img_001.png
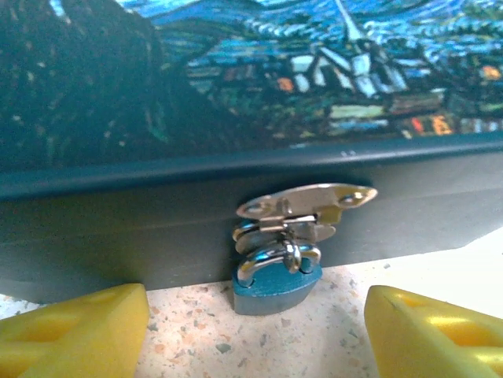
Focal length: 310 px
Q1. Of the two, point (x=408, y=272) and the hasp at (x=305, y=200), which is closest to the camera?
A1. The hasp at (x=305, y=200) is closest.

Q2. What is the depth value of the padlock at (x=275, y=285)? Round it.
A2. It's about 8 centimeters away.

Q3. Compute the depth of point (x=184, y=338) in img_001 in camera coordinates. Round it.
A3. I'd estimate 10 centimeters.

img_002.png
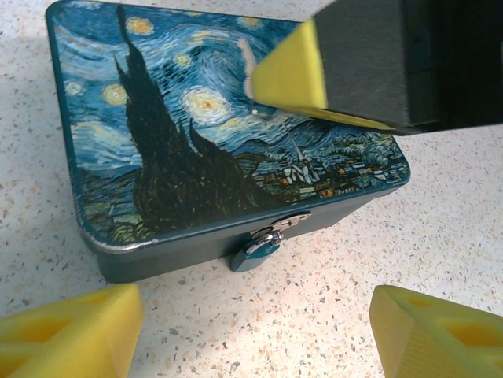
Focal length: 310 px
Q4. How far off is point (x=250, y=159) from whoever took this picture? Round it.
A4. Depth: 14 centimeters.

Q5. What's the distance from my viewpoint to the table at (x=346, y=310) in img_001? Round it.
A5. The depth is 10 centimeters.

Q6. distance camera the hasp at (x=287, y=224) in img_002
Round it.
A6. 15 centimeters.

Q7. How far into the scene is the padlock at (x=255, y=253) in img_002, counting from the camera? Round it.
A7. The depth is 17 centimeters.

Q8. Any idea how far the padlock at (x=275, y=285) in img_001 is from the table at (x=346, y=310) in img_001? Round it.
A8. Just about 4 centimeters.

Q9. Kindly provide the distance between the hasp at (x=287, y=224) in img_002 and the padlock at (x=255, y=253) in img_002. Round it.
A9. roughly 3 centimeters

